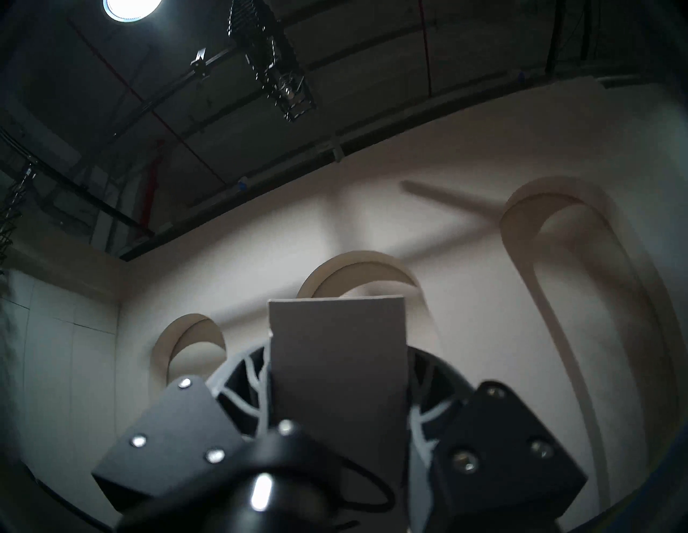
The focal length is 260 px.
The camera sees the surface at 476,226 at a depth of 144 centimeters.
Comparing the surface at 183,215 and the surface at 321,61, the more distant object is the surface at 321,61.
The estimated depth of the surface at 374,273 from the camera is 174 centimeters.
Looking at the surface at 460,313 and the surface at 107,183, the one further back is the surface at 107,183.
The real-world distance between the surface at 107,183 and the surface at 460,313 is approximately 498 centimeters.
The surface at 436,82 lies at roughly 334 centimeters from the camera.
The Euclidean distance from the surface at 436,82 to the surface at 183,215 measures 366 centimeters.
